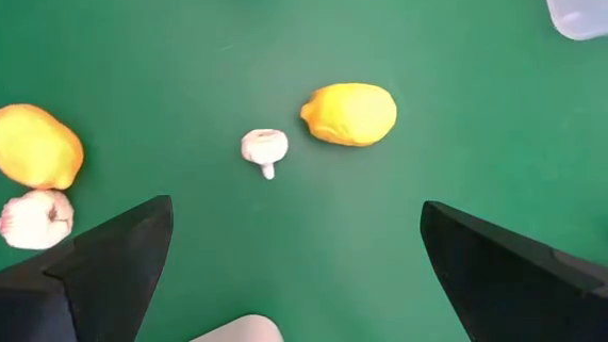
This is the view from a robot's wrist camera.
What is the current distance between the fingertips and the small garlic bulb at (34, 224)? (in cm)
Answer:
22.8 centimetres
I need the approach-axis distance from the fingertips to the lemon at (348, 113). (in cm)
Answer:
14.3 centimetres
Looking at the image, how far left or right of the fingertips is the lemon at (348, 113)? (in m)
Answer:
0.047 metres to the right
